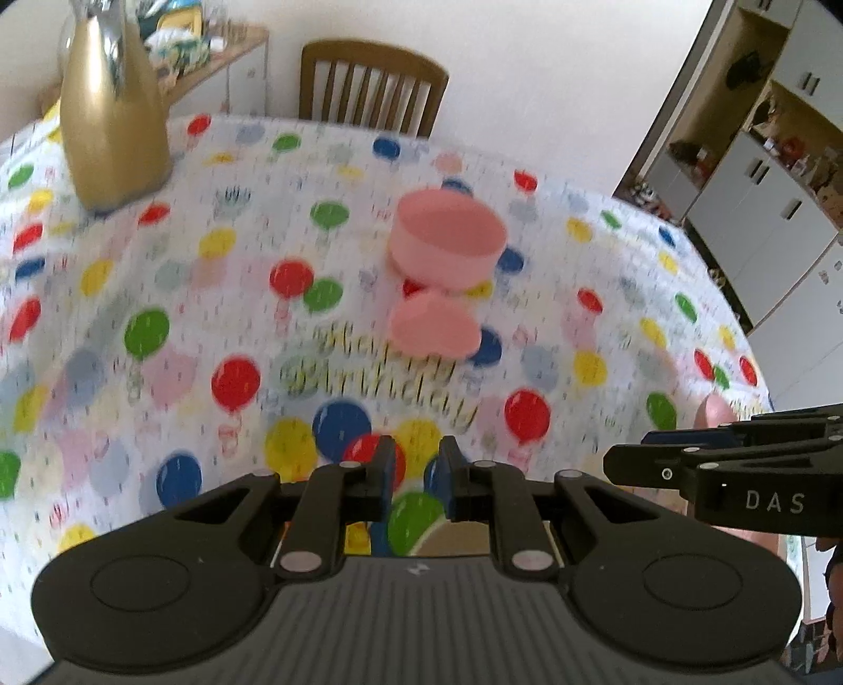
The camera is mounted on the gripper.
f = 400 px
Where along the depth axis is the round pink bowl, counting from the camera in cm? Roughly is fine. 39 centimeters
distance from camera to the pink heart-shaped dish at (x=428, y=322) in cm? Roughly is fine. 33 centimeters
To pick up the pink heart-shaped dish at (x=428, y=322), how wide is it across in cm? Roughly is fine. 8 centimeters
